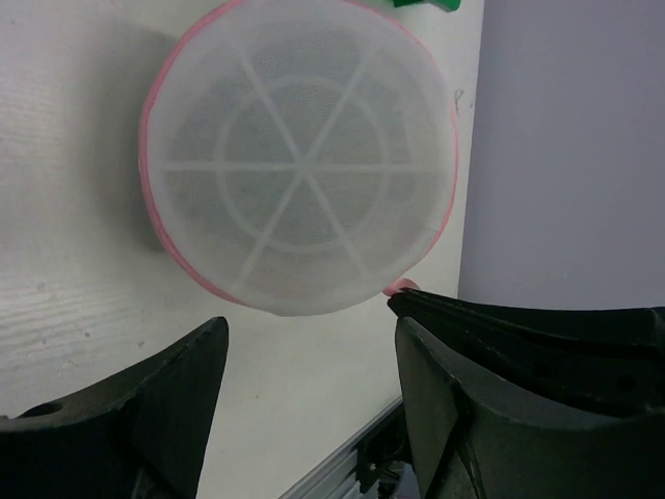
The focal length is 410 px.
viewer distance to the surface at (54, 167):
19.4 cm
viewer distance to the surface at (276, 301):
20.0 cm
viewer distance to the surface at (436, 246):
63.9 cm
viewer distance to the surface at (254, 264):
19.4 cm
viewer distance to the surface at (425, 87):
19.6 cm
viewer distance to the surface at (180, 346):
11.0 cm
